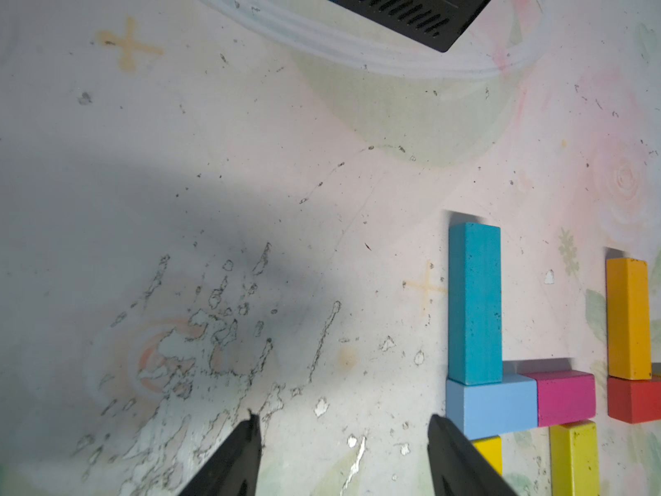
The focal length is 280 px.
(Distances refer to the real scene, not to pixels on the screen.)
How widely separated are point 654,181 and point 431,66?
256mm

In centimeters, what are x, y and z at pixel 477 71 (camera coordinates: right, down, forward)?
(10.3, -11.5, 19.3)

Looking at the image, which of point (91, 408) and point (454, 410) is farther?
point (454, 410)

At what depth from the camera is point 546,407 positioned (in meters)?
0.17

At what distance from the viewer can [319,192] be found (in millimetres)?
151

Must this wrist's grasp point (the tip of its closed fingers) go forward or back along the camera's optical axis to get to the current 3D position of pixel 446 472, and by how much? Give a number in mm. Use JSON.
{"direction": "back", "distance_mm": 20}

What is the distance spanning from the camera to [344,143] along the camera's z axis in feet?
0.52

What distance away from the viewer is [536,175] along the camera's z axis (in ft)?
0.66

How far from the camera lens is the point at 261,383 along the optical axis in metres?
0.13

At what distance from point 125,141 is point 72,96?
2.4 centimetres

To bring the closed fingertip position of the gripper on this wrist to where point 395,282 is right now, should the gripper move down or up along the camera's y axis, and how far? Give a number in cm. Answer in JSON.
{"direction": "up", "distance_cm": 3.5}

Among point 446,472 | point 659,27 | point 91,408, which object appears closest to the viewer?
point 446,472

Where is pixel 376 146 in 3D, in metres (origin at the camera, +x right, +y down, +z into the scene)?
(0.027, -0.055, 0.164)

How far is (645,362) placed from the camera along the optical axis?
20.0cm

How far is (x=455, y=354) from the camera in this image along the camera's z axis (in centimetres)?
16.0

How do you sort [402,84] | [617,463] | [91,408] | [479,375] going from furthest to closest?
[617,463]
[402,84]
[479,375]
[91,408]

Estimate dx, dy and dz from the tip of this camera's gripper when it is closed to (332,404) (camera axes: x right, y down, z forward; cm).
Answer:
(-0.4, 2.2, 4.9)

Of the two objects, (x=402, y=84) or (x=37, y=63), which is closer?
(x=37, y=63)

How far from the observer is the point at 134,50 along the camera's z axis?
0.13m

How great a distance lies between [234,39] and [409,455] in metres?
0.23

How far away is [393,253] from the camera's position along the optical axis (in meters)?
0.16

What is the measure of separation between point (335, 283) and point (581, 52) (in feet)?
0.94

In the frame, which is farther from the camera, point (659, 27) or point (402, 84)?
point (659, 27)

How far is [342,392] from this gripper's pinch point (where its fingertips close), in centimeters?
5.4

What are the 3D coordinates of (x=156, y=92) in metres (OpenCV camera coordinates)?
(-0.078, -0.065, 0.133)

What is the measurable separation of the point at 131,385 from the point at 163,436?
0.03 m

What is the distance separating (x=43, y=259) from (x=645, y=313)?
0.38 meters
